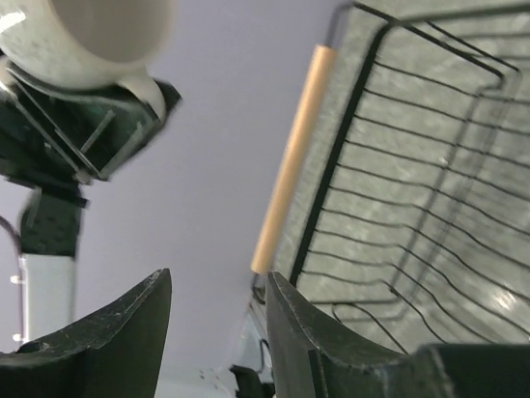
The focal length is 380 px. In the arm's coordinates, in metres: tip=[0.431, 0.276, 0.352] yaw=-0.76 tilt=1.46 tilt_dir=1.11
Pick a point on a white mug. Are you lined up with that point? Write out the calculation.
White mug: pixel (71, 43)
Where the gripper would land if lowered straight down: right of the image
Error right in the image ≈ -0.026 m
Error up in the image ≈ 0.124 m
Image right, in the arm's axes = (cos(yaw), sin(yaw)) = (cos(-0.76), sin(-0.76)) = (0.725, -0.689)
Image up, in the arm's axes = (-sin(yaw), cos(yaw)) = (0.689, 0.725)
Move = error right × image right + error up × image up = -0.026 × (0.725, -0.689) + 0.124 × (0.689, 0.725) = (0.067, 0.108) m
Goal = tip + move = (0.431, 0.276) + (0.067, 0.108) = (0.498, 0.384) m
Length of the move = √(0.067² + 0.108²) = 0.127 m
Lined up (within 0.02 m)? 0.127 ≥ 0.02, so no
